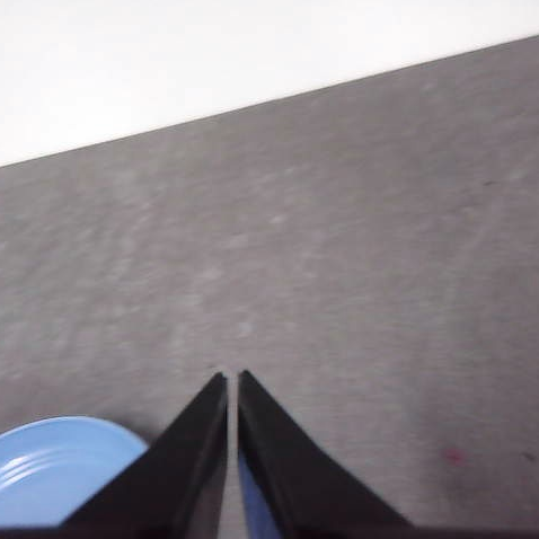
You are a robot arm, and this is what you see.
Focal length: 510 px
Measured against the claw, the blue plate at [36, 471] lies left.
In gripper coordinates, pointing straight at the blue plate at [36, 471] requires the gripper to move down.
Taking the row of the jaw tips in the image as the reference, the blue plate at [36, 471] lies below it.
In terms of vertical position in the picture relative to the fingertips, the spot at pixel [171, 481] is further down.
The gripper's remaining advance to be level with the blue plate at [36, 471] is 163 millimeters.
